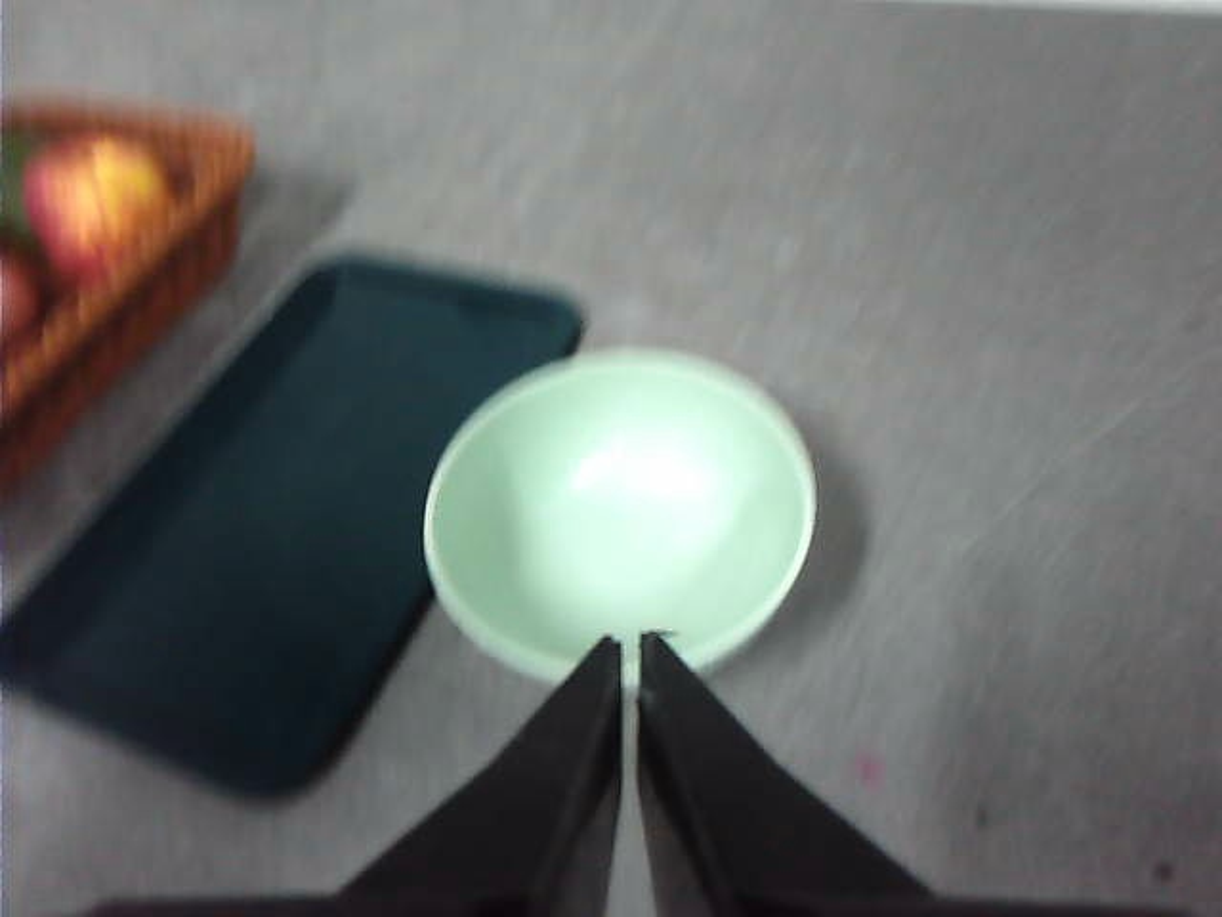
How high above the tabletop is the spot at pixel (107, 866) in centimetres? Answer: 0.0 cm.
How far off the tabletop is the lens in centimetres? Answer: 30.6 cm.
